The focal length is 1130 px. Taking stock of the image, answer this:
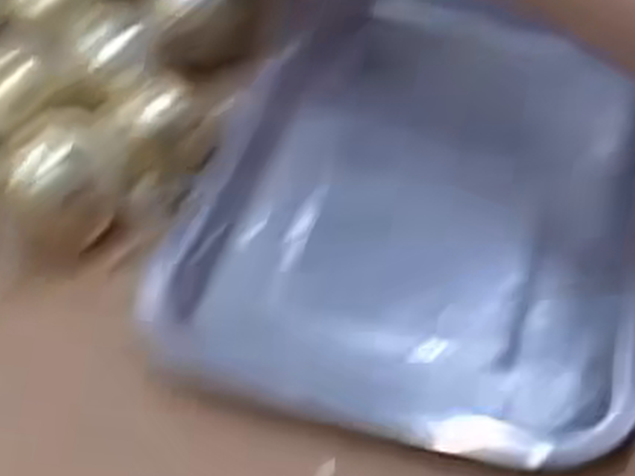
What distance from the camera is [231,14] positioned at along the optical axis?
617 millimetres

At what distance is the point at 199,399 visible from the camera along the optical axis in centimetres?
48.2

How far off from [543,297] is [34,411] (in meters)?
0.230

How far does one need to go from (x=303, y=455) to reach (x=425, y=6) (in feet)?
0.937

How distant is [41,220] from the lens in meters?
0.512

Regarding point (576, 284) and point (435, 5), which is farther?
point (435, 5)

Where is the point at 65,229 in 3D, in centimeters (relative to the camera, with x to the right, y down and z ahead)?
(-11.6, -0.4, 51.3)

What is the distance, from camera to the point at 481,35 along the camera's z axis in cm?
63.6

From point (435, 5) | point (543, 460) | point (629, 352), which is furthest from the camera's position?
point (435, 5)

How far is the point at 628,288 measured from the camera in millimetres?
509

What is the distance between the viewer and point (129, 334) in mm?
495

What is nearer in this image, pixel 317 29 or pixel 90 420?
pixel 90 420

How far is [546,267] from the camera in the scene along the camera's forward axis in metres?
0.526

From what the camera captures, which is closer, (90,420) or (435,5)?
(90,420)

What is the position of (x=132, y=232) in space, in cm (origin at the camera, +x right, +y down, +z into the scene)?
(-8.6, -0.2, 51.8)

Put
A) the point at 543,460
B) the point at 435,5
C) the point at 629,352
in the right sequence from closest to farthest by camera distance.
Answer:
the point at 543,460, the point at 629,352, the point at 435,5

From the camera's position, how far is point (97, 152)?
0.505 meters

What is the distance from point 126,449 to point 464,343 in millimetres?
153

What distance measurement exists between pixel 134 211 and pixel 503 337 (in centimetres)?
17.9

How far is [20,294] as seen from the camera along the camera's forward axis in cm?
50.6

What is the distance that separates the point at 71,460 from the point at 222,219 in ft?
0.433

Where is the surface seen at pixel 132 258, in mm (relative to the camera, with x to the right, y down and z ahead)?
(-85, 9, 513)

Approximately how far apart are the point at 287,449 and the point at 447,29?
0.271m
